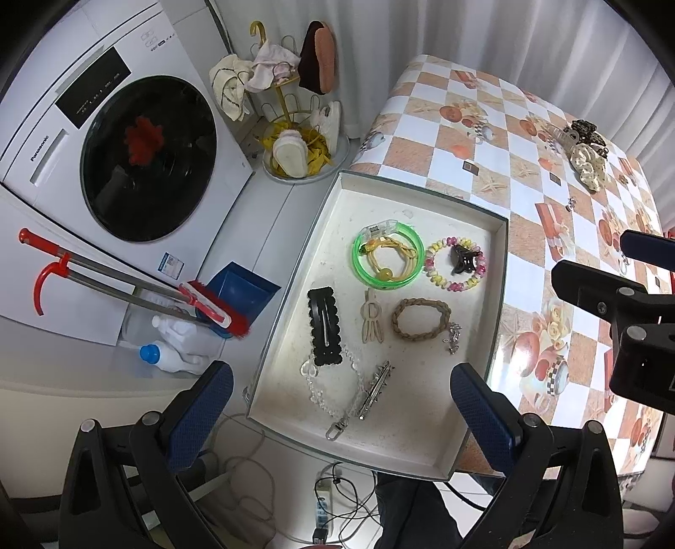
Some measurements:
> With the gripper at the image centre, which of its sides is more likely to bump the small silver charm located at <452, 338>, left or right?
right
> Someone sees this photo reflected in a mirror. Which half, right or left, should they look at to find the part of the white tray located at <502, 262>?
left
